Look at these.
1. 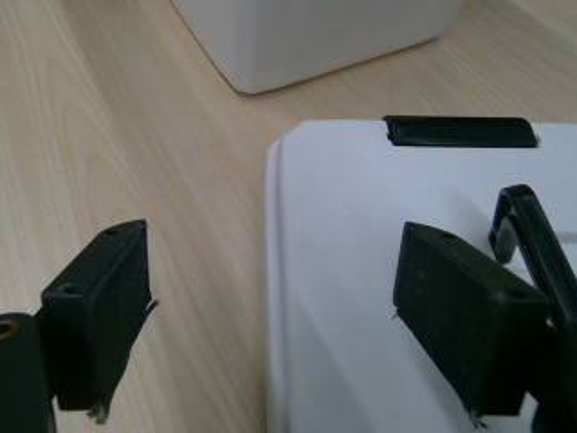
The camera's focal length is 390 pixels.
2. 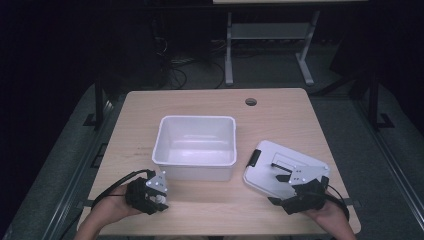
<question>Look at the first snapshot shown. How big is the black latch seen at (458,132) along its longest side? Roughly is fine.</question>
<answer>~3 inches</answer>
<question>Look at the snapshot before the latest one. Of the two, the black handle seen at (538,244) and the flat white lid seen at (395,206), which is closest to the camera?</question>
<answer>The black handle</answer>
